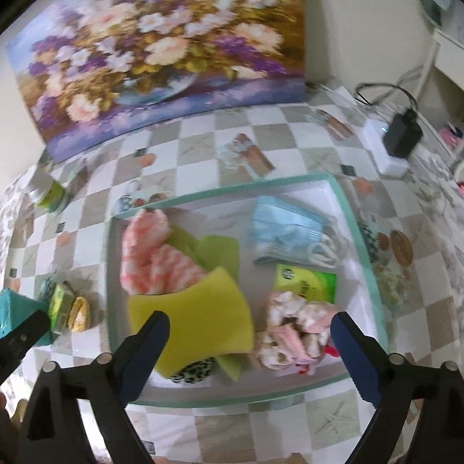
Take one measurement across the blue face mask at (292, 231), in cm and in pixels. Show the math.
Actual span: about 8.4 cm
Edges: (250, 228), (324, 234)
Span in pixels = sqrt((324 - 250)^2 + (234 - 228)^2) = 74 px
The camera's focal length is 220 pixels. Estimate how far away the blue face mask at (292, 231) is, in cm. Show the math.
Depth = focal length * actual span / span in pixels = 220 * 8.4 / 74 = 25.0 cm
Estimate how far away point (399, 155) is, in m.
0.262
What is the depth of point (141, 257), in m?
0.205
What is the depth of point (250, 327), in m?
0.182
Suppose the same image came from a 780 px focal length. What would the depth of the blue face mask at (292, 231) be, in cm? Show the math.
Depth = focal length * actual span / span in pixels = 780 * 8.4 / 74 = 88.5 cm
